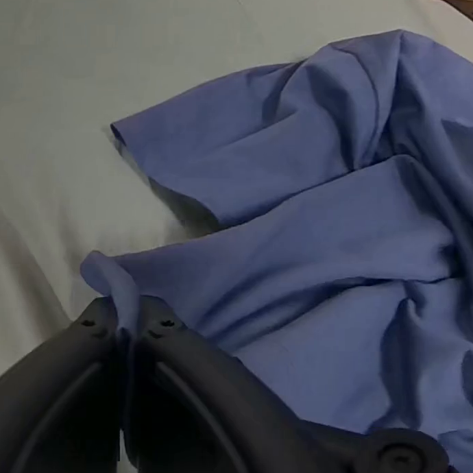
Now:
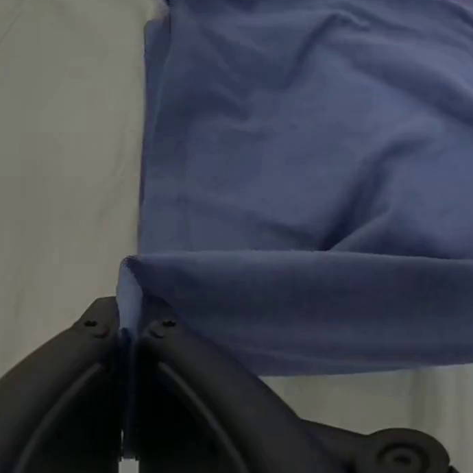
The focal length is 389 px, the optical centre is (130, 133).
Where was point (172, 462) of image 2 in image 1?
on the gripper
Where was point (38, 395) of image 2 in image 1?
on the gripper
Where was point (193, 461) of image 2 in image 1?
on the gripper
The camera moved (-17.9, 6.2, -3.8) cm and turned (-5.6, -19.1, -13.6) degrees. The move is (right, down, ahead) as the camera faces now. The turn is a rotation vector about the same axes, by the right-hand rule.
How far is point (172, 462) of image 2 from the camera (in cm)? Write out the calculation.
Same point in image 1: it moves with the camera, so can't triangulate
Depth by eye ≈ 6.9 cm
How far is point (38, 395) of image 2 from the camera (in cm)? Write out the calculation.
Same point in image 1: it moves with the camera, so can't triangulate
Depth by eye ≈ 6.1 cm
